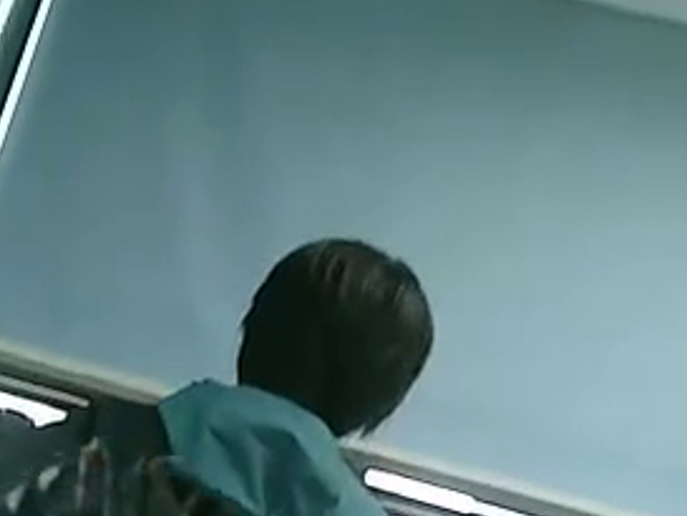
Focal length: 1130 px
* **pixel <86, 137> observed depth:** 219 centimeters.
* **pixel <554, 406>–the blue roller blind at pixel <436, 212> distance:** 42 centimeters.
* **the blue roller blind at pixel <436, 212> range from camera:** 220 centimeters.
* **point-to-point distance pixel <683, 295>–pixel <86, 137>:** 117 centimeters.
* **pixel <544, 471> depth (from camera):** 213 centimeters.
